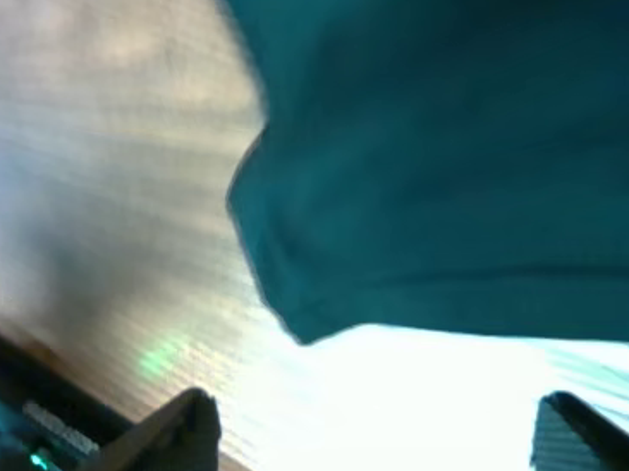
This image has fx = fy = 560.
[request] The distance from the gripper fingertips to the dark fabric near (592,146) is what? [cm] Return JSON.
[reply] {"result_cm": 7.6}
